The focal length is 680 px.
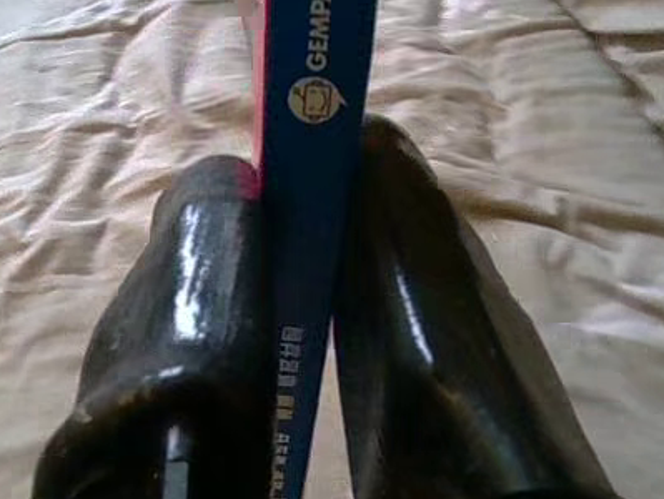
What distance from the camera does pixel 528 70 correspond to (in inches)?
15.81

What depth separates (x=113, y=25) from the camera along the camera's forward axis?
17.13 inches

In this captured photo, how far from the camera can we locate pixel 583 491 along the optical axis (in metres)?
0.07

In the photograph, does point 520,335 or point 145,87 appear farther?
point 145,87

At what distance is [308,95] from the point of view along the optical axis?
69 mm

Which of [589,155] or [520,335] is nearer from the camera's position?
[520,335]

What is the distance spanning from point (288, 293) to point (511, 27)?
38.8 cm

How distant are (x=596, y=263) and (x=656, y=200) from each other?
0.05 m

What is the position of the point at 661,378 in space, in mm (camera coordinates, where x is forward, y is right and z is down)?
(285, 136, 54)

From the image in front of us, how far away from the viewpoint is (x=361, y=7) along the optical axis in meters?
0.06

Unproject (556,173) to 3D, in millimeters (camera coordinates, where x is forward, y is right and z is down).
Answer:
(353, 115, -39)

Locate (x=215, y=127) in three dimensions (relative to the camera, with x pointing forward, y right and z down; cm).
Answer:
(37.8, -6.7, -7.0)

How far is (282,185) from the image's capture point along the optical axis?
0.246 ft

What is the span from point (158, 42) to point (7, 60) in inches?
4.00

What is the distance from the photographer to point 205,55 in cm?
41.4

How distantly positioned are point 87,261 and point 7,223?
0.06m

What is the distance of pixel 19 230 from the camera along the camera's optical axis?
1.111ft

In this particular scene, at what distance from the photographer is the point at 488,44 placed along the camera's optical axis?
0.42 m

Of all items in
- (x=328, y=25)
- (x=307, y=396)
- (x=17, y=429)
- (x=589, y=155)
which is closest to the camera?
(x=328, y=25)

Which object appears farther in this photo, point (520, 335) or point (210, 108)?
point (210, 108)

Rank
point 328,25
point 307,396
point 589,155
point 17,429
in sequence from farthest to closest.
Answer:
point 589,155
point 17,429
point 307,396
point 328,25

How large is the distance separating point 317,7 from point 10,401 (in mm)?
275

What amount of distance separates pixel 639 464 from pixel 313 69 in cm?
25.4
